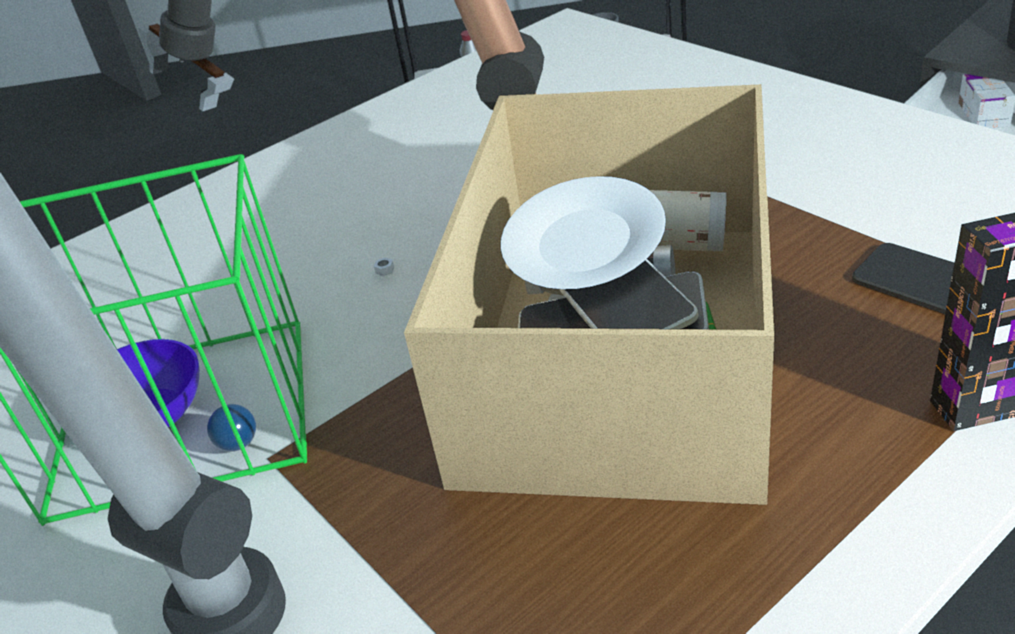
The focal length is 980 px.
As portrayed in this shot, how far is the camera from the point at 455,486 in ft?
2.660

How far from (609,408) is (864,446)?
0.227 meters

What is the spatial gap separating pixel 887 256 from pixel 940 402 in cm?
21.3

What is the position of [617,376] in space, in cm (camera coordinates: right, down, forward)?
(7.9, 4.2, 70.2)

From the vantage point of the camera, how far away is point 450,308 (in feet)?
2.651

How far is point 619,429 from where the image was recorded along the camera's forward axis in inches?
28.98

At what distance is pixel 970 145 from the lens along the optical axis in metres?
1.127

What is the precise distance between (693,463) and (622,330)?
0.135 meters

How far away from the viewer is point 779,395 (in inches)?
33.45

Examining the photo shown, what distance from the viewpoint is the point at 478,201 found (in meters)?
0.898

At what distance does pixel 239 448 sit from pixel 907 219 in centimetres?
71.3

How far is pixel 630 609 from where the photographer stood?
0.701 m

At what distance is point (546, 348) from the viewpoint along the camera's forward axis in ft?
2.289

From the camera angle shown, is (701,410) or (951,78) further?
(951,78)

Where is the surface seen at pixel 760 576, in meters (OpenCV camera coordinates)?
(0.183, 0.188, 0.709)

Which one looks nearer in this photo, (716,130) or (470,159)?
(716,130)

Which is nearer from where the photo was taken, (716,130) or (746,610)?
(746,610)
